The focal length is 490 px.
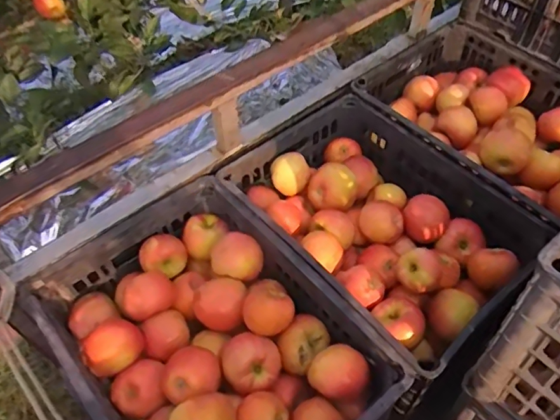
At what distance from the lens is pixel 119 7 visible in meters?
1.363

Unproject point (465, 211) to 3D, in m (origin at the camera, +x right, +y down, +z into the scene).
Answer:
(0.353, 0.002, 0.903)

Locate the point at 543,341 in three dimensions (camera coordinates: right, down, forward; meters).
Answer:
(0.259, 0.130, 0.460)

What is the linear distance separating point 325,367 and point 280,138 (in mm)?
433

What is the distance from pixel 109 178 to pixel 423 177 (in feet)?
4.229

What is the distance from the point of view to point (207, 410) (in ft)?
2.017

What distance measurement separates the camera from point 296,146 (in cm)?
95.7

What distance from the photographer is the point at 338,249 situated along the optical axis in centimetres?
78.6

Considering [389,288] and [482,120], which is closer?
[389,288]

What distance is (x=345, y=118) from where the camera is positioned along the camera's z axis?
0.997 m

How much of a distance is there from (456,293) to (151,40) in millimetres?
994

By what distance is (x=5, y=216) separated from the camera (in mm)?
660

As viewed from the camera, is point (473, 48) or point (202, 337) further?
point (473, 48)

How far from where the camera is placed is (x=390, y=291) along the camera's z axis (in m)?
0.796

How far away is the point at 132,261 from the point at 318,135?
430 millimetres

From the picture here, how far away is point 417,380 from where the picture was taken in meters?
0.631

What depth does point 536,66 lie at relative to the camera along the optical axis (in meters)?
1.010

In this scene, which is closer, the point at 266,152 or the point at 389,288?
the point at 389,288

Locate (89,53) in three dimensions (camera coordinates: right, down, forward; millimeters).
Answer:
(-516, -425, 1359)

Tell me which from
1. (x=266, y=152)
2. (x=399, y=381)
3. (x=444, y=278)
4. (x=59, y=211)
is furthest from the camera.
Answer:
(x=59, y=211)

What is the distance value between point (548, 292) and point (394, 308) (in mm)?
324

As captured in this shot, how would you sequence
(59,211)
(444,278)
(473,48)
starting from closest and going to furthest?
(444,278)
(473,48)
(59,211)

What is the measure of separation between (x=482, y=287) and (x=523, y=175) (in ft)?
0.817
